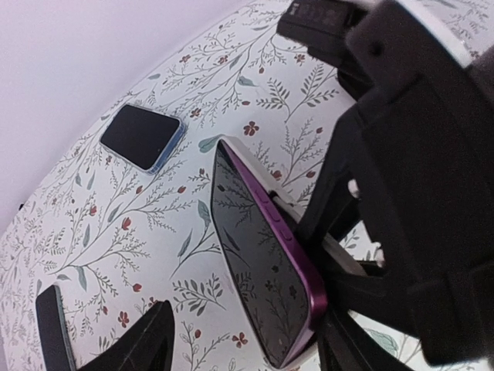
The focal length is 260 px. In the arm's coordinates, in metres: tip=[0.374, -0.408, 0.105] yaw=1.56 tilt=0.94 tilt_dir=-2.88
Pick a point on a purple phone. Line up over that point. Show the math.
Purple phone: pixel (280, 286)
Spot straight below the gripper: (263, 312)
Error right in the picture ≈ 0.013 m
Error up in the picture ≈ 0.011 m
Picture right, in the arm's axes = (cos(yaw), sin(yaw)) = (cos(1.56), sin(1.56)) = (0.011, 1.000)
Picture up, in the arm's axes = (-sin(yaw), cos(yaw)) = (-1.000, 0.011)
Move = error right · picture right + error up · picture up = 0.013 · (0.011, 1.000) + 0.011 · (-1.000, 0.011) = (-0.011, 0.013) m
Target = tip + move = (0.374, -0.408) + (-0.011, 0.013) = (0.363, -0.395) m
Length of the move = √((-0.011)² + 0.013²) = 0.017 m
Already lined up (within 0.02 m)? 0.017 < 0.02, so yes
